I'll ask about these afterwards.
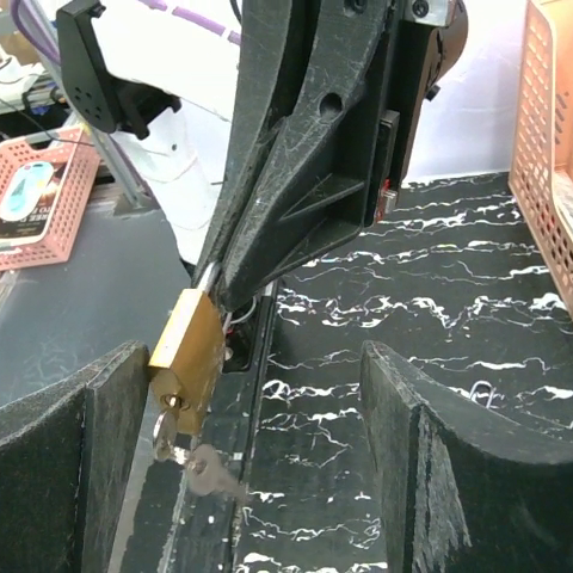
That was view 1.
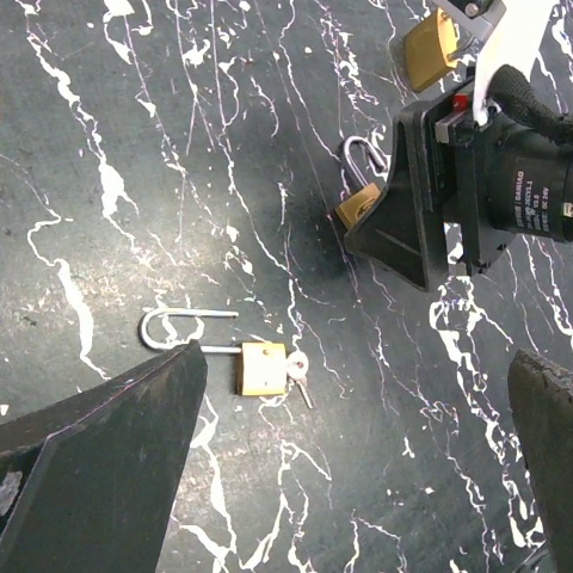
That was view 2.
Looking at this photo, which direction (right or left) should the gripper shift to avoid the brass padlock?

left

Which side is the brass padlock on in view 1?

left

